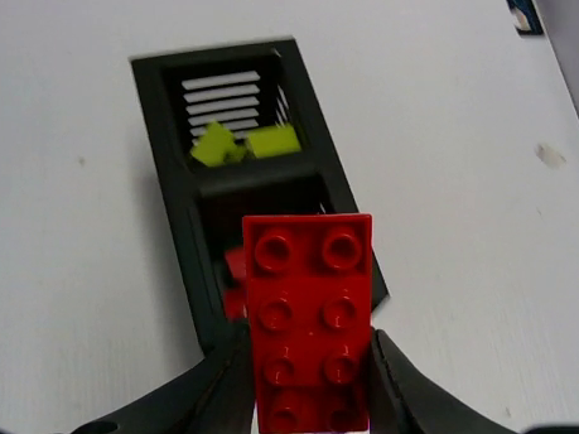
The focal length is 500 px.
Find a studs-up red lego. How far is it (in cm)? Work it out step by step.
Location: (307, 284)
Edge pixels: (306, 216), (312, 431)
Span in pixels = √((312 - 306)² + (431 - 216)²) = 215 px
Real span ≈ 6.2 cm
Distance from the camera = focal length × real span / span in pixels = 500 × 6.2 / 215 = 14.4 cm
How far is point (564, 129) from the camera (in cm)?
51.5
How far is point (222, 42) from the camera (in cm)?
47.8
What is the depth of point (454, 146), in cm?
48.4
